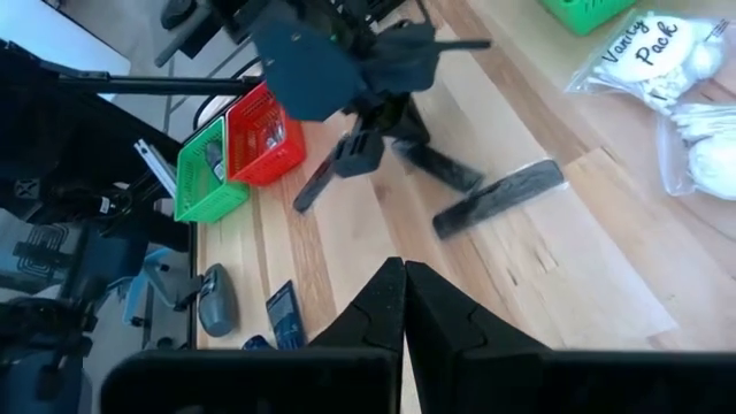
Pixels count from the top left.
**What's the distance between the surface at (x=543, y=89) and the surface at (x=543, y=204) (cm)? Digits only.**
12.8

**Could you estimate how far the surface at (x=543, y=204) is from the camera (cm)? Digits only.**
33.2

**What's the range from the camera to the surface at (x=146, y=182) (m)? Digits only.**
0.752

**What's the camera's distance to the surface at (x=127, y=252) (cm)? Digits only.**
166.4

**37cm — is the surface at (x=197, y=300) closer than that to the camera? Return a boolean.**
false

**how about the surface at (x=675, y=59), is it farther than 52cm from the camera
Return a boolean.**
false

